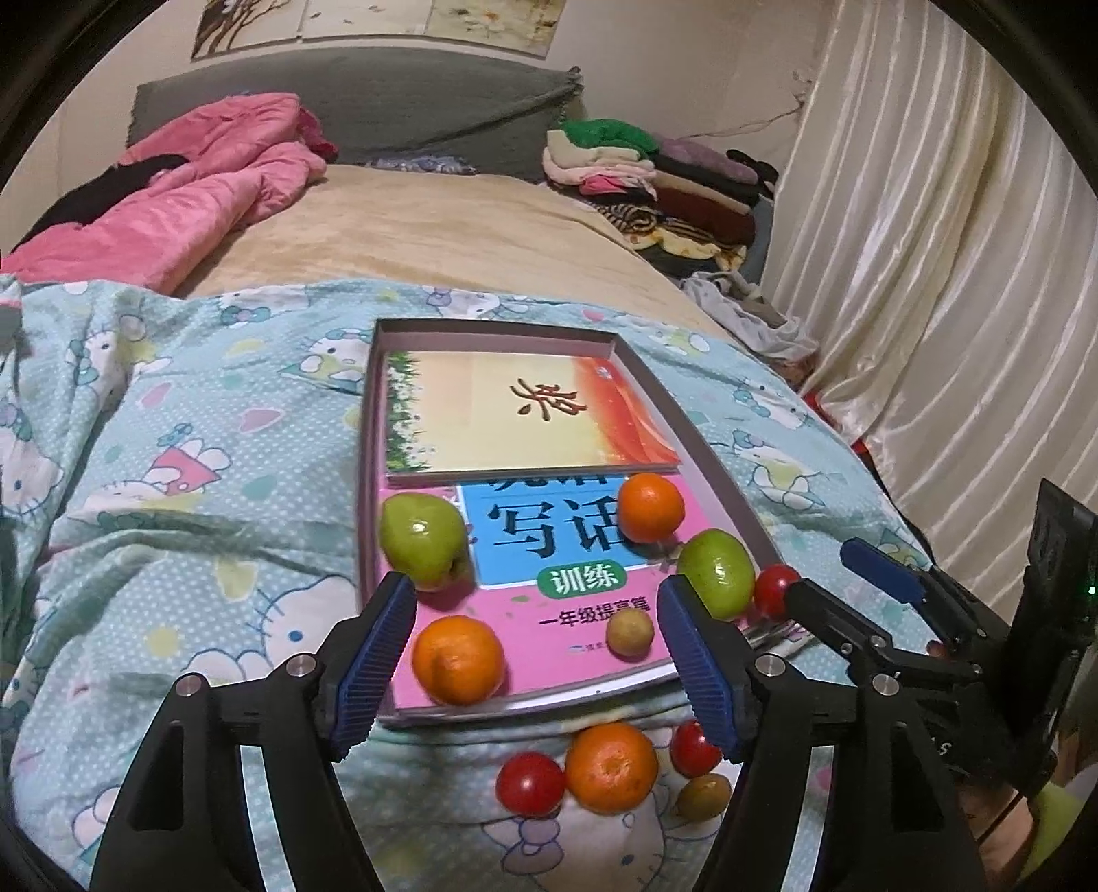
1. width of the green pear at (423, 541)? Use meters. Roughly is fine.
0.04
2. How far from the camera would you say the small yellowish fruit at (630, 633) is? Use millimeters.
180
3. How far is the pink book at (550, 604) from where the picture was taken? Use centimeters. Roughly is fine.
20
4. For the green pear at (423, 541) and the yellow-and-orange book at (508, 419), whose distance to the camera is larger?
yellow-and-orange book
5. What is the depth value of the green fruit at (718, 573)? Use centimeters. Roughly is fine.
20
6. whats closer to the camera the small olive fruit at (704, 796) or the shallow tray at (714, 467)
small olive fruit
